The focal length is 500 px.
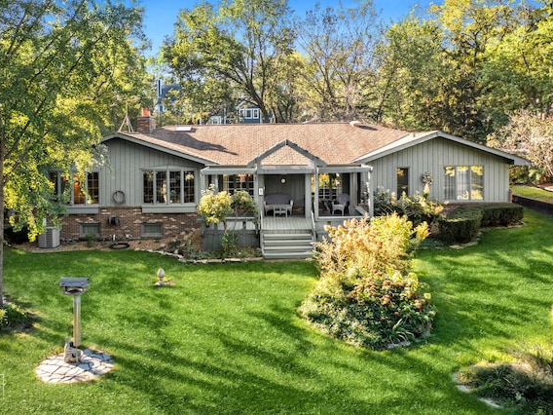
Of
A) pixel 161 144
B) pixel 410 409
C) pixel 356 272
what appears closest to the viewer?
pixel 410 409

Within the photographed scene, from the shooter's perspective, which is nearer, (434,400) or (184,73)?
(434,400)

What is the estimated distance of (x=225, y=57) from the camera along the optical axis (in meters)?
34.5

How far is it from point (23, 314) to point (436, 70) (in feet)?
97.5

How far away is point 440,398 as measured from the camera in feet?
25.9

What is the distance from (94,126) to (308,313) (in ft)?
22.1

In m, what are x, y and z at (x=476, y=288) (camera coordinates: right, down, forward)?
(5.17, 2.10, 12.99)

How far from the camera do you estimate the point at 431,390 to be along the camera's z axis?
8.16 metres

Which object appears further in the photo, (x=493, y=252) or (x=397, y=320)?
(x=493, y=252)

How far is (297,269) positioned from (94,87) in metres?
7.64

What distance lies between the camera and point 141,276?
14516 mm

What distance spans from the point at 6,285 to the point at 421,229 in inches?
462

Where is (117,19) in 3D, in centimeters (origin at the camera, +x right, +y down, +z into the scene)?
(-350, -412, 1103)

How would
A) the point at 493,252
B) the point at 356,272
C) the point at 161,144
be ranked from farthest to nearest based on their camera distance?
the point at 161,144
the point at 493,252
the point at 356,272

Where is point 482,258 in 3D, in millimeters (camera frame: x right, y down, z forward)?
(6311, 1567, 15415)

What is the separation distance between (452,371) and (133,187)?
14174 millimetres

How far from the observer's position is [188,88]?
36007 mm

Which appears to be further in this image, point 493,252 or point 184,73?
point 184,73

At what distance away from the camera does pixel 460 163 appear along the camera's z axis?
2003cm

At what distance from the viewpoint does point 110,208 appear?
63.6 feet

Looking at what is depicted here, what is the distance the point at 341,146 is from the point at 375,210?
14.2 feet

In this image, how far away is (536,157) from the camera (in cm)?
1930

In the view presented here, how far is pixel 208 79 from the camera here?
36.0m
